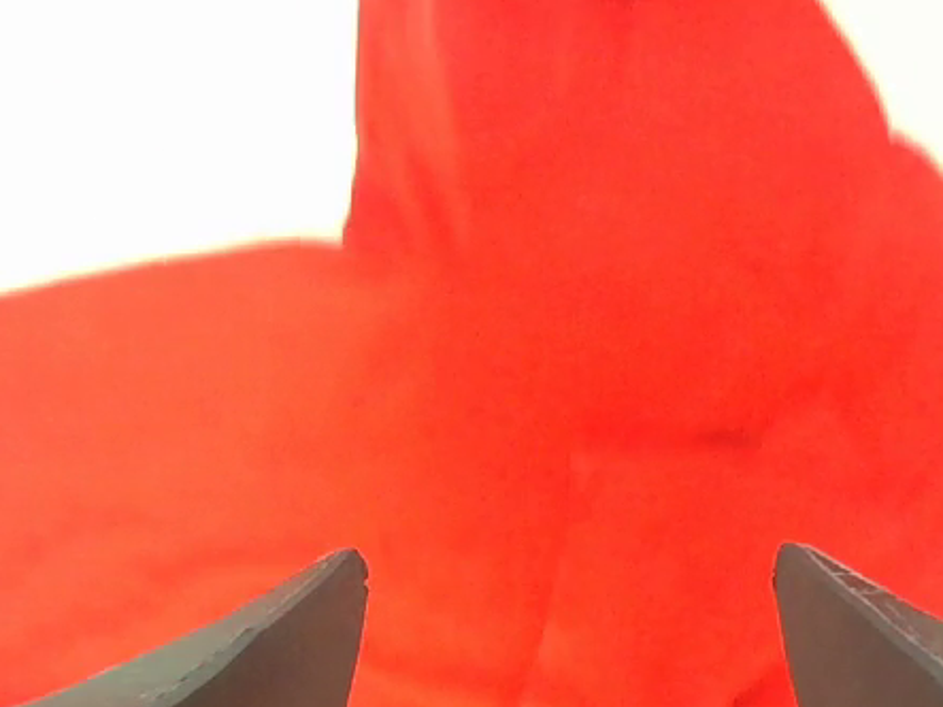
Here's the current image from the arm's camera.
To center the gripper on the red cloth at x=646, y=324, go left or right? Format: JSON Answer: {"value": "right"}
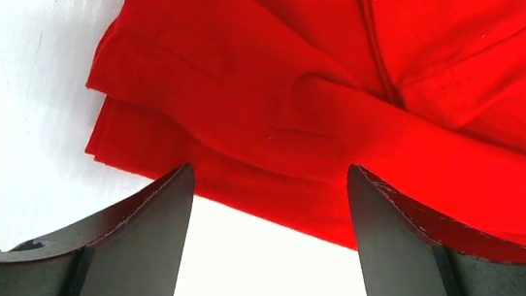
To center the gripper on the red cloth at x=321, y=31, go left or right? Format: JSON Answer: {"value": "right"}
